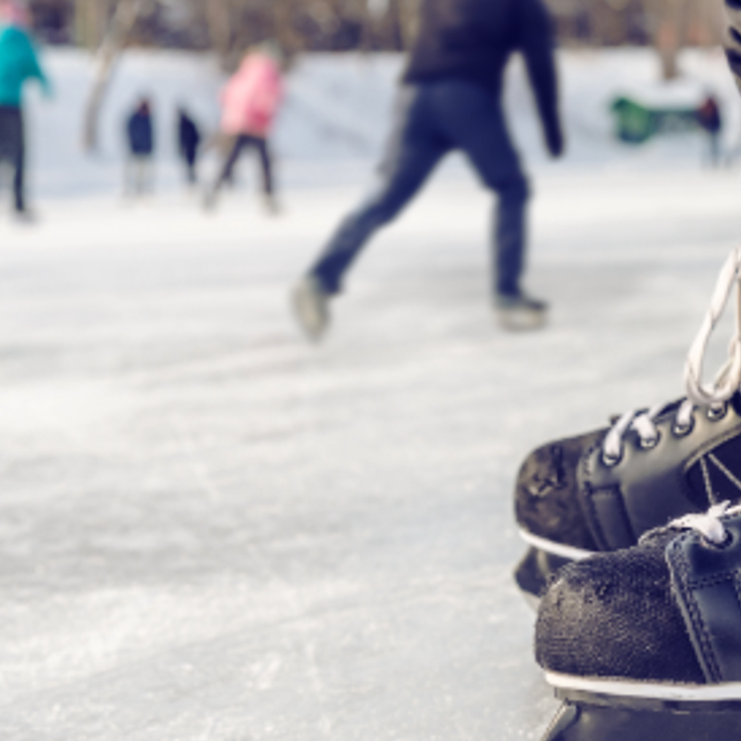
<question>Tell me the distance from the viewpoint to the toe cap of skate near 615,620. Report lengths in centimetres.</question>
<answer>87.0</answer>
